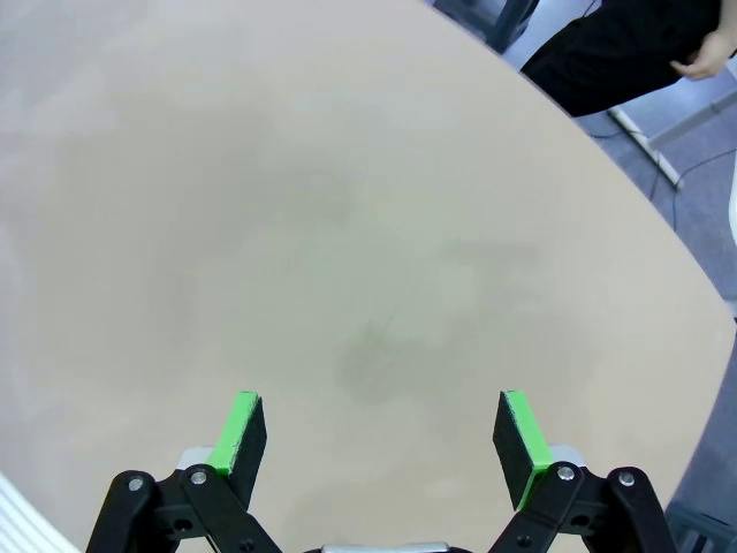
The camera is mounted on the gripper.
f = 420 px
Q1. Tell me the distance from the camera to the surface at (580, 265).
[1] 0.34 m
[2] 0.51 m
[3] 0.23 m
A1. 1

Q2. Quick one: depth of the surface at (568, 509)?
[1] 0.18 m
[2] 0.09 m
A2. 2

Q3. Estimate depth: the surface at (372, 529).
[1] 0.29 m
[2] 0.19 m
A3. 1

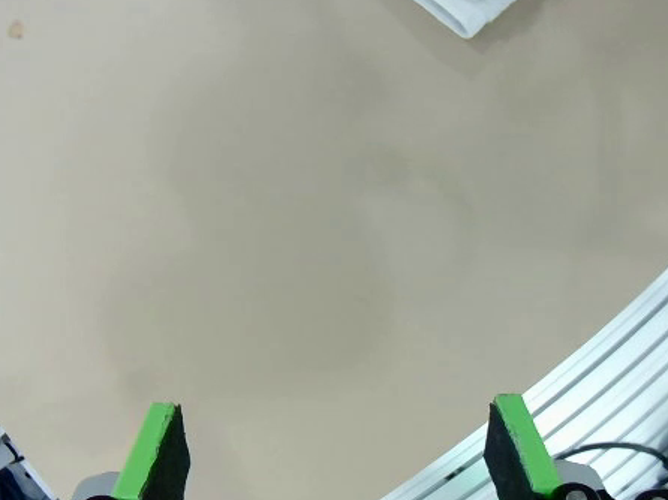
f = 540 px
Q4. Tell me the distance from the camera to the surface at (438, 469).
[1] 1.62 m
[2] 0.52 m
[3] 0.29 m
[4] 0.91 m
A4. 2

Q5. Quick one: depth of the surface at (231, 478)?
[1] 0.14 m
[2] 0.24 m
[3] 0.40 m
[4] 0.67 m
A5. 3

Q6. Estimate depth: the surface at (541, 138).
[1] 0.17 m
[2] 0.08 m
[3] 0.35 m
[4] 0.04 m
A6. 3

